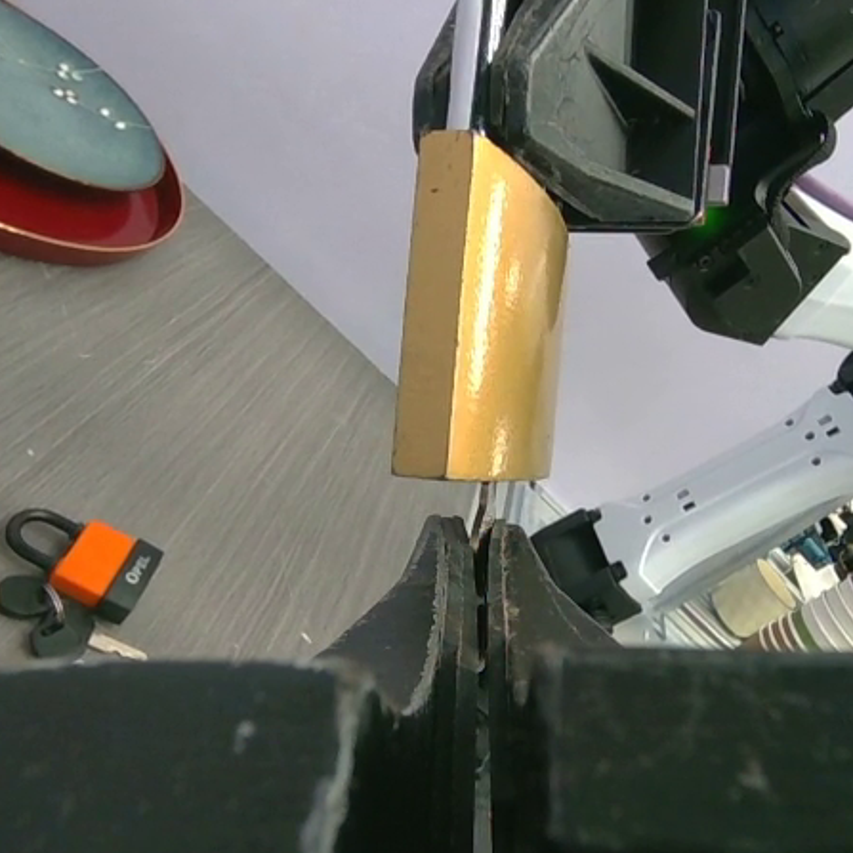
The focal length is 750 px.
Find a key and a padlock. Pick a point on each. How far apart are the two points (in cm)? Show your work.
Key: at (21, 596), depth ≈ 35.4 cm
Padlock: at (105, 567), depth ≈ 37.9 cm
Gap in the image plane ≈ 2.9 cm
Depth gap = 37.9 - 35.4 = 2.5 cm
Total distance = sqrt(gap in the image plane^2 + depth gap^2) = sqrt(2.9^2 + 2.5^2) = 3.8 cm
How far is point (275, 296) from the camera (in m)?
0.712
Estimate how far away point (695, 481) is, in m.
0.525
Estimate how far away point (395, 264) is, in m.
0.763
